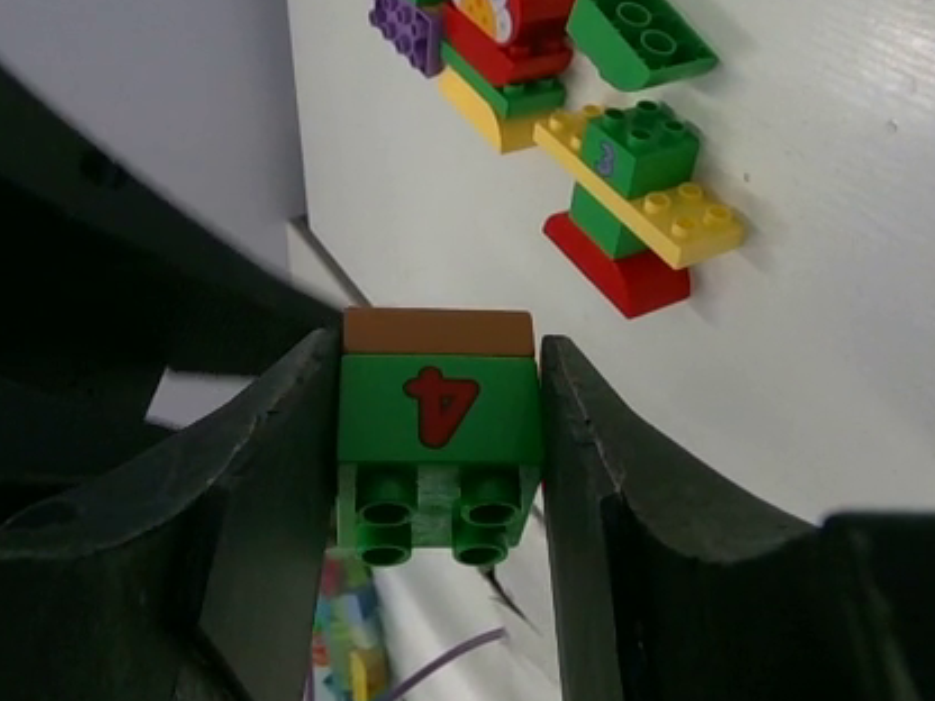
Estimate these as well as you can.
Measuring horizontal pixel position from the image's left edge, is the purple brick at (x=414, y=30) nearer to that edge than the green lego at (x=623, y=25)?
Yes.
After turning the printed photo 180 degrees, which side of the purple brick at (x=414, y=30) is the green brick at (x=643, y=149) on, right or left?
Left.
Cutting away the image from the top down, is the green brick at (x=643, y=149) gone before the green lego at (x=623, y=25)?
No.
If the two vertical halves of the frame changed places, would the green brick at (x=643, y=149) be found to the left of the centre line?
Yes.
